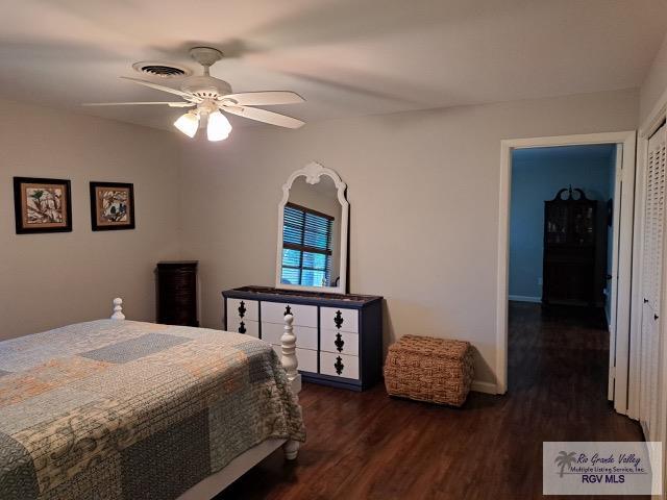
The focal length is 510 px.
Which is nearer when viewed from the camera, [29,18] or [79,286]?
[29,18]

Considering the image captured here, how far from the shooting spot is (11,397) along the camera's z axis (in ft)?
6.25

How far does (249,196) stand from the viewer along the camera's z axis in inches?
192

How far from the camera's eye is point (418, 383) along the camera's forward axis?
3.68 m

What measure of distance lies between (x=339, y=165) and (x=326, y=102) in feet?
2.42

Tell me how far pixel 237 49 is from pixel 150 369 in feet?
5.33

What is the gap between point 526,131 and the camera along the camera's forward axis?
3688mm

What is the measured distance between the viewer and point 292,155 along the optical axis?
15.1ft

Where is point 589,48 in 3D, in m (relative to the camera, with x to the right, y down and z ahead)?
(1.31, -1.04, 2.60)

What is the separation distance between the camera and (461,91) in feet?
11.2

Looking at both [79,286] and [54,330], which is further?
[79,286]

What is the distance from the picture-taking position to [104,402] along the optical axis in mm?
1872

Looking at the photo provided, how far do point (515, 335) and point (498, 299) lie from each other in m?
2.13

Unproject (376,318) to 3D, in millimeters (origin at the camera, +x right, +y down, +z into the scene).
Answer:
(357, 564, 4176)

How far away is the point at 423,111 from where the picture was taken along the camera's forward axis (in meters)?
4.02

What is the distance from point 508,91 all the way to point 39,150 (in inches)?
137

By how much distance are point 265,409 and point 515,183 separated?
6464 mm

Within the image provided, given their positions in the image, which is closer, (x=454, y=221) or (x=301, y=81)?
(x=301, y=81)

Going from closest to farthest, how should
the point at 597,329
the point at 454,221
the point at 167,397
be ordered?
1. the point at 167,397
2. the point at 454,221
3. the point at 597,329

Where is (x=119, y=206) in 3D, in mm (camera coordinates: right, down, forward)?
(-1915, -387, 4523)

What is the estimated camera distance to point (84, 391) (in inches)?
77.2

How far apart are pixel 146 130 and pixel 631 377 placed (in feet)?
14.6

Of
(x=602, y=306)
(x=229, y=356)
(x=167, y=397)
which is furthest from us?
(x=602, y=306)
